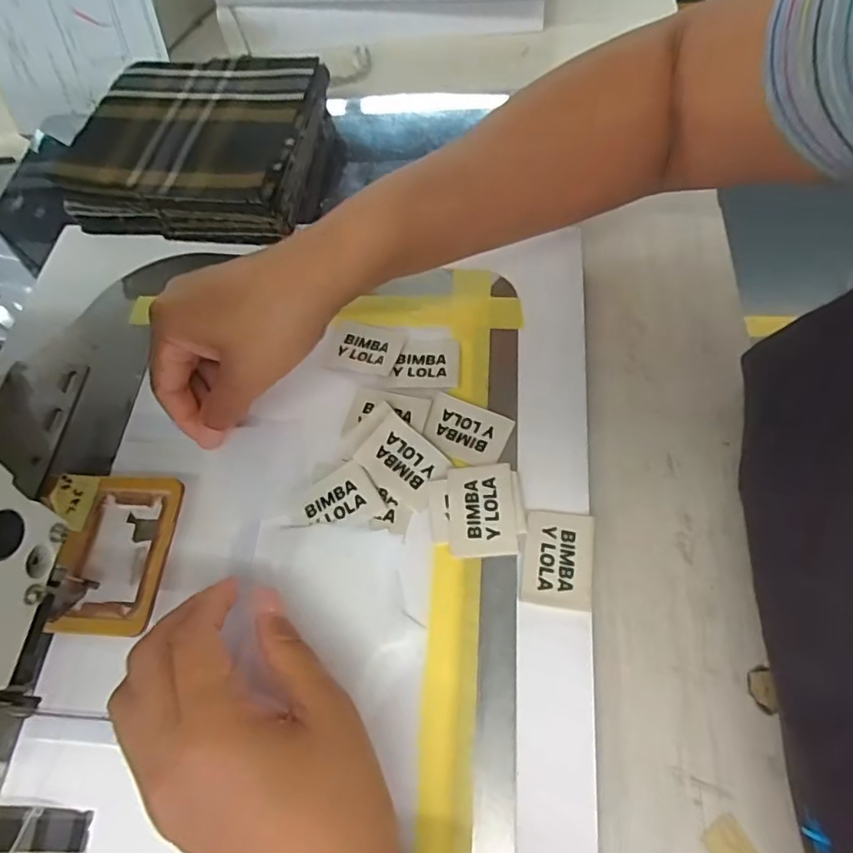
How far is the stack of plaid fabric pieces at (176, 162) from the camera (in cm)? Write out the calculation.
Edge pixels: (60, 154), (327, 162)
True size ≈ 20.4 cm
Apparent size = √((327 - 60)² + (162 - 154)²) = 267 px
Focal length ≈ 550 px
Distance from the camera = focal length · true size / apparent size = 550 · 20.4 / 267 = 42.0 cm
